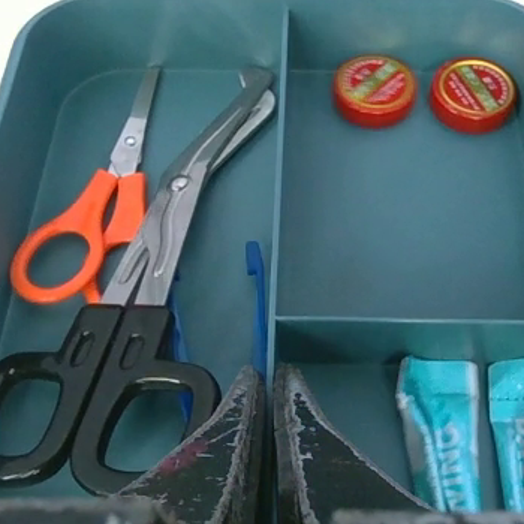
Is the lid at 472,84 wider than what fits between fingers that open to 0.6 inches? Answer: yes
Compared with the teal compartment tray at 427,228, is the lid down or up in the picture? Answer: up
